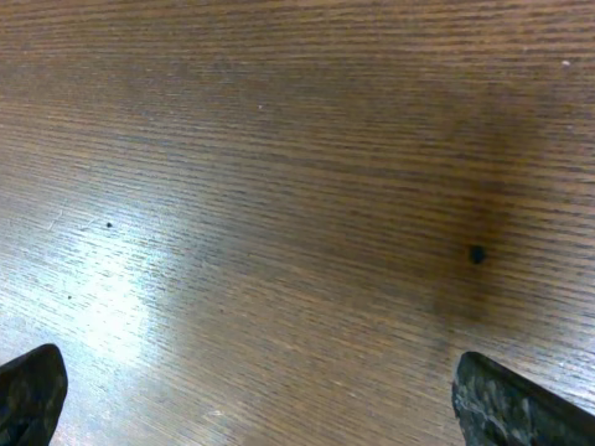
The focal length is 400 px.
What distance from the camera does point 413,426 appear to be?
5.02 inches

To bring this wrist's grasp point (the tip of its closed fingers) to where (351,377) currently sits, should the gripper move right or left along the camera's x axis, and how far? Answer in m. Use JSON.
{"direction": "right", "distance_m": 0.026}

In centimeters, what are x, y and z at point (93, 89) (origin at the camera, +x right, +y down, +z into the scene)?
(-8.4, -5.5, 15.7)

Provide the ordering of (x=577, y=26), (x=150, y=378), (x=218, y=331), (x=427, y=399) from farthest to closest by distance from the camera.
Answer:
(x=150, y=378)
(x=218, y=331)
(x=427, y=399)
(x=577, y=26)

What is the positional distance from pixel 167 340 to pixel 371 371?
0.09 meters

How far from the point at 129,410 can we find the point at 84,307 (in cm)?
5.4

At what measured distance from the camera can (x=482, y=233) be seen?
0.11m

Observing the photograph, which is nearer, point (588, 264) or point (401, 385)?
point (588, 264)

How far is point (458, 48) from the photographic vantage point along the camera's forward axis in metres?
0.10

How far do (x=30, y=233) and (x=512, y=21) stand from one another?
217mm

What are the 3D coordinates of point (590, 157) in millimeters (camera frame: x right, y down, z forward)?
(66, -15, 97)

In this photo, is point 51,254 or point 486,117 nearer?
point 486,117

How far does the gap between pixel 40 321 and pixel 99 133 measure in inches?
4.62

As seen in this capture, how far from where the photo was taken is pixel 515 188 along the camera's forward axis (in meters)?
0.10

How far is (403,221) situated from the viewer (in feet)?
0.38

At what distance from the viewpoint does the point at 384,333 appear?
126mm

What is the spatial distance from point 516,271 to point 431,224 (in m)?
0.02

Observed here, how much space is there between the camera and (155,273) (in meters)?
0.16

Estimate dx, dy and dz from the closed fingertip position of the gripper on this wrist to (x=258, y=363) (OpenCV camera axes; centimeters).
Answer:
(-0.6, 1.8, 5.4)

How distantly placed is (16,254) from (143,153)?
0.374 feet

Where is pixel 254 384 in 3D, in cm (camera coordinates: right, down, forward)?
(-1.6, 6.1, 15.1)

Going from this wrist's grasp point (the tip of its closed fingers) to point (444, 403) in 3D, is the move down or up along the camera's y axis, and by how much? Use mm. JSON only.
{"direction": "down", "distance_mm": 19}

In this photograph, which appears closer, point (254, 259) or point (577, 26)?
point (577, 26)

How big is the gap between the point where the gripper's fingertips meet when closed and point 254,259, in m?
0.05

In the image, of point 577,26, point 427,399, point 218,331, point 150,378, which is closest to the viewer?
point 577,26

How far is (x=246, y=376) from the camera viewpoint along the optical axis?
0.498 feet

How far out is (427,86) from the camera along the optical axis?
0.352 ft
